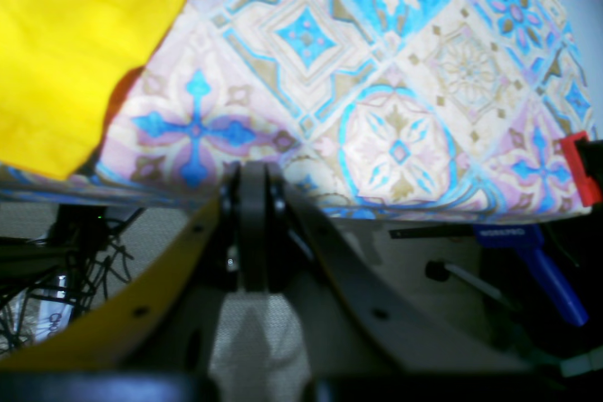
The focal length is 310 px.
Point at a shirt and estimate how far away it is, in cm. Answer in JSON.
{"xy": [13, 72], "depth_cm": 13.4}
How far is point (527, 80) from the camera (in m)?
0.241
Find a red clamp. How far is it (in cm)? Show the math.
Location: (579, 167)
Endpoints: (572, 134), (595, 204)
Apparent span = sqrt((595 - 572)^2 + (204 - 134)^2) = 74 px
Physical span: about 5.8 cm
Depth = focal length * physical span / apparent span = 310 * 5.8 / 74 = 24.3 cm
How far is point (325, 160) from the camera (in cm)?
17.7
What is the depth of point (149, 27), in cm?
15.7
